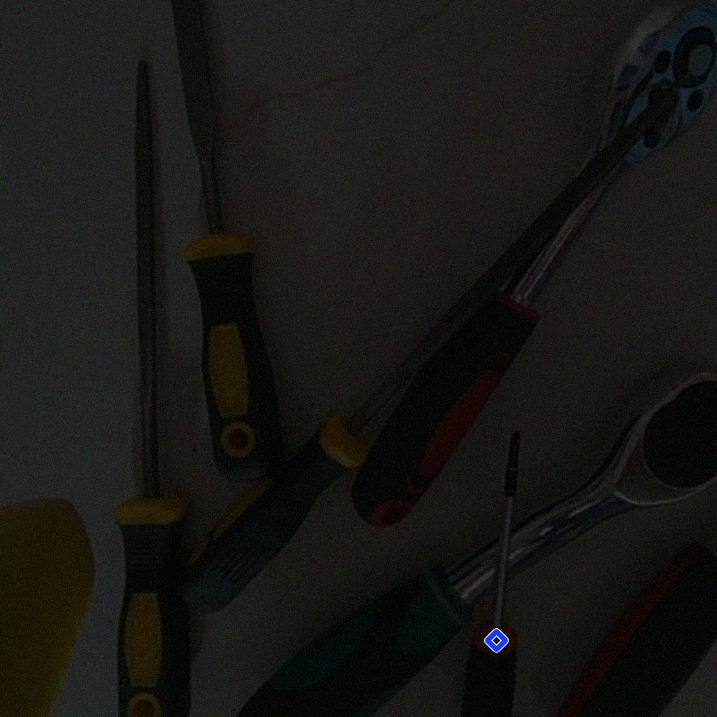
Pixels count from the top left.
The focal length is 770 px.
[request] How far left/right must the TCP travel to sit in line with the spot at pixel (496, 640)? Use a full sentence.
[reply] Relative to the jaws, the side-to-side position of the spot at pixel (496, 640) is 0.7 cm right.
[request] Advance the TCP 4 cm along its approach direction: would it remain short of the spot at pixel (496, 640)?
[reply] yep
